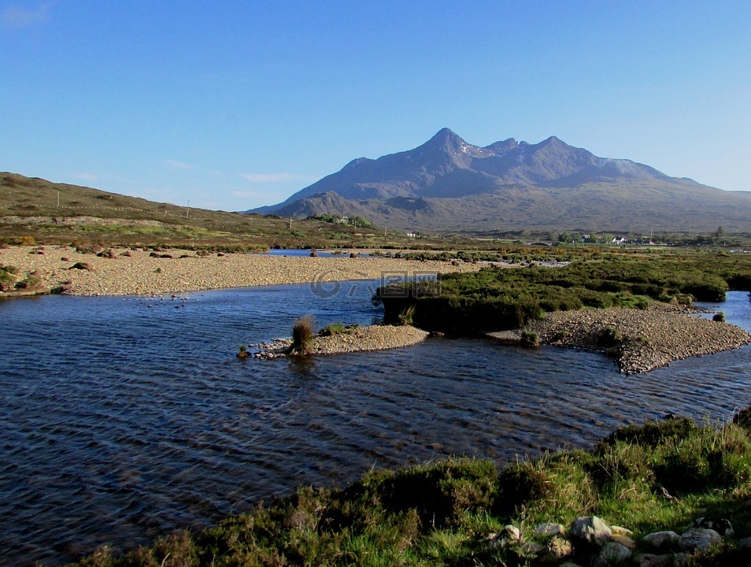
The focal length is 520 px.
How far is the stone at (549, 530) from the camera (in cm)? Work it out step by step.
Edge pixels: (533, 530), (565, 529)
Physical span ~ 37.8 cm
Span in the image = sqrt((565 - 533)**2 + (530 - 529)**2) = 32 px
Depth = focal length * physical span / span in the image = 520 * 37.8 / 32 = 614.2 cm
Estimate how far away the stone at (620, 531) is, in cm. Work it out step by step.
Edge pixels: (611, 529), (632, 532)
Physical span ~ 24.6 cm
Span in the image = sqrt((632 - 611)**2 + (532 - 529)**2) = 21 px
Depth = focal length * physical span / span in the image = 520 * 24.6 / 21 = 609.1 cm
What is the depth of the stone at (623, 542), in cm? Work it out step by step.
Edge pixels: (611, 535), (635, 546)
Physical span ~ 29.0 cm
Span in the image = sqrt((635 - 611)**2 + (546 - 535)**2) = 26 px
Depth = focal length * physical span / span in the image = 520 * 29.0 / 26 = 580.0 cm
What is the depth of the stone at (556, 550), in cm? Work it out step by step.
Edge pixels: (540, 552), (572, 552)
Physical span ~ 34.6 cm
Span in the image = 572 - 540 = 32 px
Depth = focal length * physical span / span in the image = 520 * 34.6 / 32 = 562.2 cm
